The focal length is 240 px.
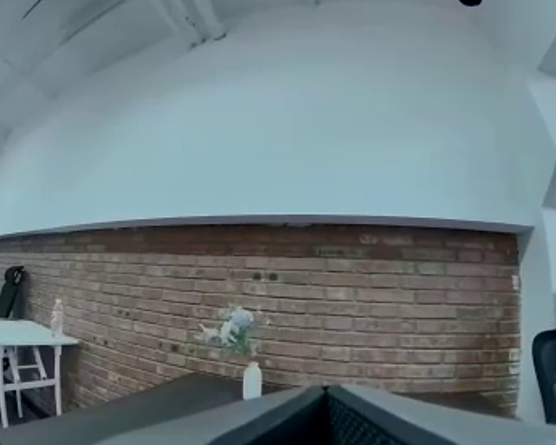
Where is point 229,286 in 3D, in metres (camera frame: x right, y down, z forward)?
(-0.215, 0.273, 1.036)

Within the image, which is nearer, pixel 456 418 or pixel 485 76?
pixel 456 418

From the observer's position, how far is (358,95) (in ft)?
3.369

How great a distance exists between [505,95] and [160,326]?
78.85 inches

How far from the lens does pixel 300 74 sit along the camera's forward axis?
117.2 centimetres

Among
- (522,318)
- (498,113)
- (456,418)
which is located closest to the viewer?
(456,418)

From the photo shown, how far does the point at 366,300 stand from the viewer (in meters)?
0.854

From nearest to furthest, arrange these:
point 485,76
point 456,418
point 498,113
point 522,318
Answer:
point 456,418 → point 522,318 → point 498,113 → point 485,76

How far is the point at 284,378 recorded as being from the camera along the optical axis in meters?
0.837

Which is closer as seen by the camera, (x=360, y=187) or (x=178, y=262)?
(x=360, y=187)

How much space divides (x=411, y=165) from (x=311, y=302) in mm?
667

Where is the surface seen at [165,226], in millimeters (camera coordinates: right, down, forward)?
(-592, 11, 1251)

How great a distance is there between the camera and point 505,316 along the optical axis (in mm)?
659

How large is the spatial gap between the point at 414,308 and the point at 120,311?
144.4 centimetres

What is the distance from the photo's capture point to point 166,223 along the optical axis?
1146 millimetres

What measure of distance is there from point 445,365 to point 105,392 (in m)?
1.713

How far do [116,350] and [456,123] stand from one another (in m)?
1.982

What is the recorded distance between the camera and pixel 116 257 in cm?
129.8

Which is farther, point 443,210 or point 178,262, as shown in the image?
point 178,262

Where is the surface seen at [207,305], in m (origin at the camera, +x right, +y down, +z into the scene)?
(-0.323, 0.361, 1.036)

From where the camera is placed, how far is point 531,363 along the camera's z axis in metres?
0.509

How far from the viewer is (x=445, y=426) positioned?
0.052 metres

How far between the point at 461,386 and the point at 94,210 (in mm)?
1997
